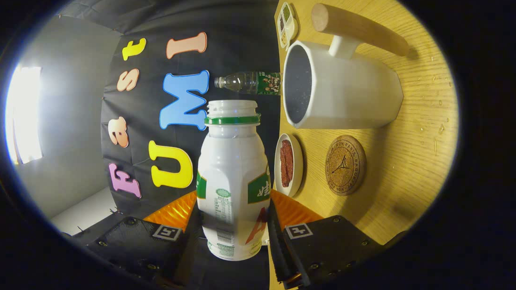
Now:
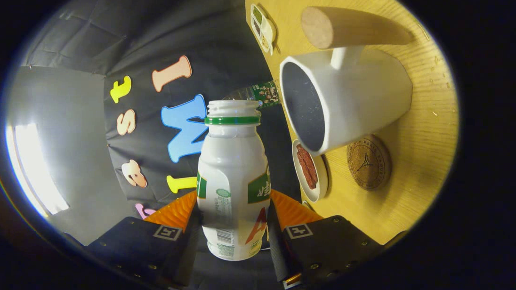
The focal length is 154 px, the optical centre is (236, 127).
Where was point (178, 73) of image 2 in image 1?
[192, 46]
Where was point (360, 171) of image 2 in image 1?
[335, 173]
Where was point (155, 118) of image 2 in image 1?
[156, 82]
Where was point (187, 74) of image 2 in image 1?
[201, 49]
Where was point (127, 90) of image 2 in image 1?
[139, 51]
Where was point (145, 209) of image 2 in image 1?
[117, 171]
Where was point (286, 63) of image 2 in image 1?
[293, 47]
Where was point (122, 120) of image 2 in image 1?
[125, 77]
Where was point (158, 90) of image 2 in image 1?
[168, 57]
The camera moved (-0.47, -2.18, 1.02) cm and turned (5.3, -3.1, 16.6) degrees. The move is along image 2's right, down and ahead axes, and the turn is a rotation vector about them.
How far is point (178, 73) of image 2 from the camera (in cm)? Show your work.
Same point in image 1: (192, 46)
Lens distortion: too large to triangulate
Depth by eye ~ 81.6 cm
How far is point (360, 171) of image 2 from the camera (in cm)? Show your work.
Same point in image 1: (335, 173)
Lens distortion: too large to triangulate
Depth by eye ~ 13.8 cm
